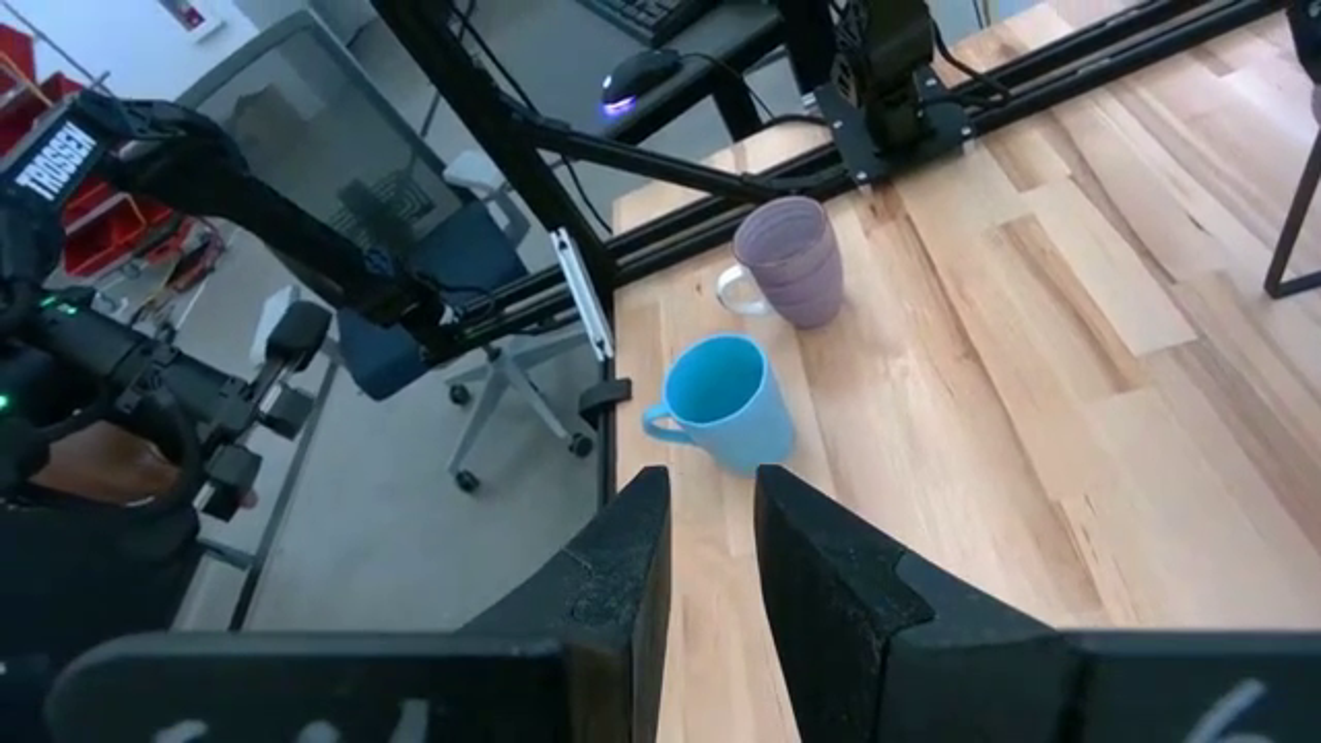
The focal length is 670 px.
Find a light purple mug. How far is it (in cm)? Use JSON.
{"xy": [787, 246], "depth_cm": 59.9}
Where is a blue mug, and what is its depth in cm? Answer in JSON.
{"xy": [723, 424], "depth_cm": 50.1}
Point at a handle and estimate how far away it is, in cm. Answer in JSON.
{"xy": [657, 411], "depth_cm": 54.6}
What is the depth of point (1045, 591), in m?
0.421
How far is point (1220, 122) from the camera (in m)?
0.564
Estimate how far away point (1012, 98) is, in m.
0.677
